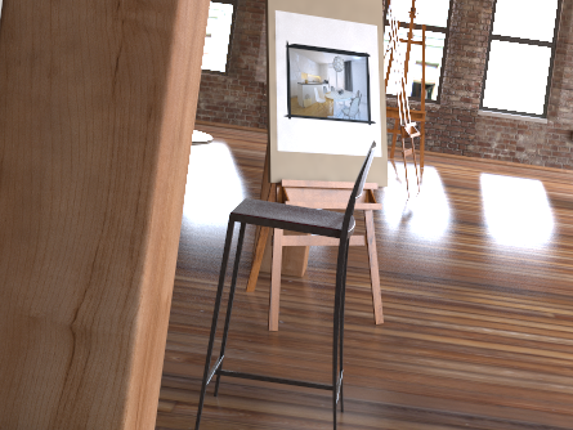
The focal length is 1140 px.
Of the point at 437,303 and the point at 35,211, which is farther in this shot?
the point at 437,303

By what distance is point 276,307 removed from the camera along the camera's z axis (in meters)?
5.21

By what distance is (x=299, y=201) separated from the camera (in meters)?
5.31

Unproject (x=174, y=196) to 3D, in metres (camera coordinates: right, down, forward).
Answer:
(-0.20, -0.04, 2.09)

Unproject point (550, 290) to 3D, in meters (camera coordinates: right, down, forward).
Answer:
(1.60, 0.46, 6.90)

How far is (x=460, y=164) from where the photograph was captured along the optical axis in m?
14.5

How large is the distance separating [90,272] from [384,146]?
3.77 metres

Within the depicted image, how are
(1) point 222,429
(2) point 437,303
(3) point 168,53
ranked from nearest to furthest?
(3) point 168,53 → (1) point 222,429 → (2) point 437,303

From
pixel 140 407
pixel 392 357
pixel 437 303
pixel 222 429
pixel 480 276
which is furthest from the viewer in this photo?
pixel 480 276

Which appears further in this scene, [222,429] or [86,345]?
[222,429]

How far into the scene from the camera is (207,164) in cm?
1114

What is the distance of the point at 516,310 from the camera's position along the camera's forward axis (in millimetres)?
6209

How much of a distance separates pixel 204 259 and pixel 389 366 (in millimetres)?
1998

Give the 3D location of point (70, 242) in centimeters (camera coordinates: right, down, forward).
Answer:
(-35, 4, 194)

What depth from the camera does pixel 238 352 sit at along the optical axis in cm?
481

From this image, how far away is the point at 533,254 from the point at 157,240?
6.48m

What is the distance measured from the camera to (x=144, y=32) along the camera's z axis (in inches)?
74.1

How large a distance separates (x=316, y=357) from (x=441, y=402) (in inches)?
25.4

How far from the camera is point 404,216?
9.23m

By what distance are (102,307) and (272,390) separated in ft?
8.09

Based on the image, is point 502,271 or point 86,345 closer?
point 86,345

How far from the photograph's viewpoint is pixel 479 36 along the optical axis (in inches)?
596

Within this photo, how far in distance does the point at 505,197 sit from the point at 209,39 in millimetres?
5798
